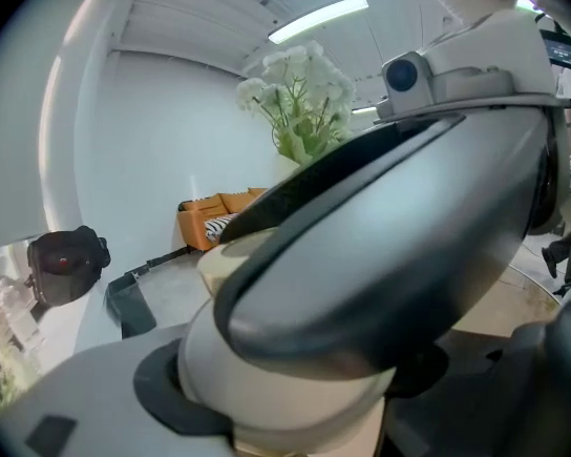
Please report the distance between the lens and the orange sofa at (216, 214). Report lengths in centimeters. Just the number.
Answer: 199.9
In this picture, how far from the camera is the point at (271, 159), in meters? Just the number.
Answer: 3.079
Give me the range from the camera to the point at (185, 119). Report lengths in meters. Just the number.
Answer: 1.778
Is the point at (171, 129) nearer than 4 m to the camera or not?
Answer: yep
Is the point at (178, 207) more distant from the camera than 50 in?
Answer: yep
